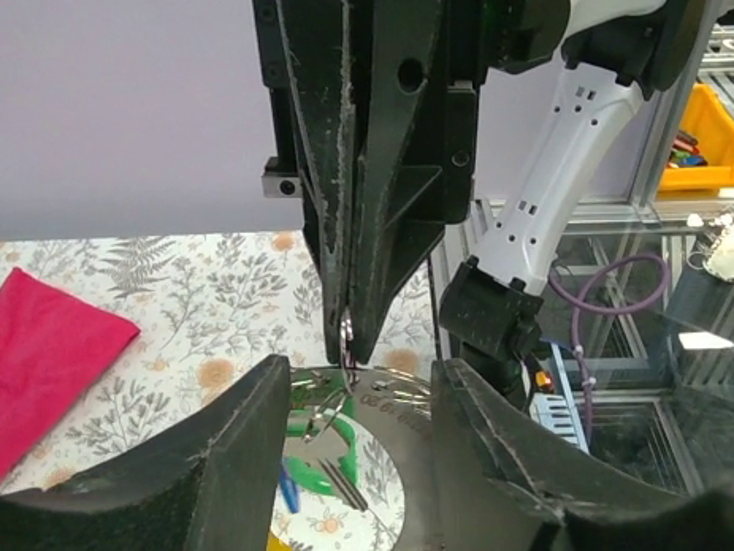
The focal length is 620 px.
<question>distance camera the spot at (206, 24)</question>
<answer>approximately 717 mm</answer>
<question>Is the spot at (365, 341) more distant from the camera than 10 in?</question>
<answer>nope</answer>
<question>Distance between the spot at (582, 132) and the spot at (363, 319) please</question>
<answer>approximately 412 mm</answer>
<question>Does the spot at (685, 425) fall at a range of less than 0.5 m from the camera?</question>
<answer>nope</answer>
